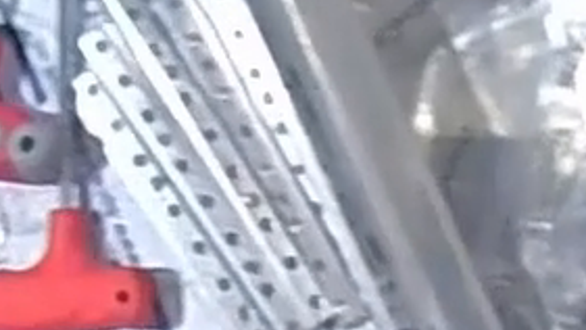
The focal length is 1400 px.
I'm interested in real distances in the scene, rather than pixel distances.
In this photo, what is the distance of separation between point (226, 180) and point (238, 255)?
0.077ft

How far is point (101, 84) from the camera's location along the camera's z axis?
44.2 centimetres

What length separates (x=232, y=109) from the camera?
1.430ft

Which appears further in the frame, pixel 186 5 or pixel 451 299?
pixel 186 5

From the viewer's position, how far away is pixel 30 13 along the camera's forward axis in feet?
1.47

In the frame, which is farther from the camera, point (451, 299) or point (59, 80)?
point (59, 80)

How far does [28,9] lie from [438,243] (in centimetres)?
16.2

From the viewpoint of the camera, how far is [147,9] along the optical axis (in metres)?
0.44

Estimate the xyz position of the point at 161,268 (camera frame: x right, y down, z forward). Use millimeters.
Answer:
(-41, 33, 441)

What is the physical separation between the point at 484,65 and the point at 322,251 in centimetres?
7.5

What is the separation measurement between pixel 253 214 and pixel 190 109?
0.04 metres

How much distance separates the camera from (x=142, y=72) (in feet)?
1.45

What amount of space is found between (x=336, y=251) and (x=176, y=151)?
0.195 ft

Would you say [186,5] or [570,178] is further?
[186,5]

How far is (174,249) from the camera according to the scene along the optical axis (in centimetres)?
44.1

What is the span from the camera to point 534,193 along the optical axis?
0.39 meters

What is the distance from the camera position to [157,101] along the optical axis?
44.0cm

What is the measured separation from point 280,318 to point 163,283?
3.9cm

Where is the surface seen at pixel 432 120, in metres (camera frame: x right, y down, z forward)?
(0.041, -0.013, 0.415)

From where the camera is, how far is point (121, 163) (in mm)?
442

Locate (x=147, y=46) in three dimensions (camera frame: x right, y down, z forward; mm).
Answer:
(-46, -37, 442)
